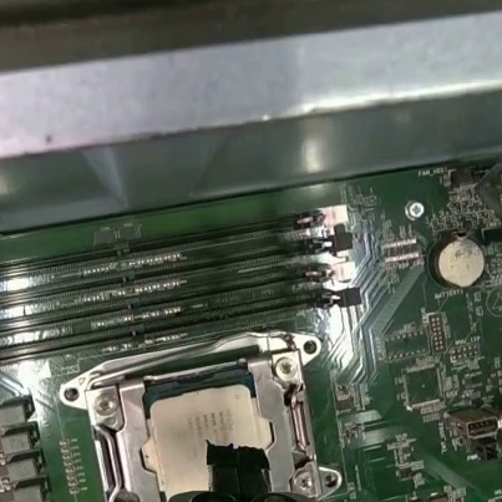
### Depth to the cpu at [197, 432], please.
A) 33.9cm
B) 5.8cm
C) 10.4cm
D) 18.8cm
D) 18.8cm

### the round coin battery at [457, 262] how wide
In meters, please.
0.023m.

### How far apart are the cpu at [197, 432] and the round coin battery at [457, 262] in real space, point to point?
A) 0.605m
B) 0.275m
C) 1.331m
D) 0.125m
D) 0.125m

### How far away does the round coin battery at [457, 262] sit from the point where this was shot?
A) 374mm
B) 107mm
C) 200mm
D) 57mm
C) 200mm

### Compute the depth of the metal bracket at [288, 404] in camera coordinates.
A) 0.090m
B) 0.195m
B) 0.195m

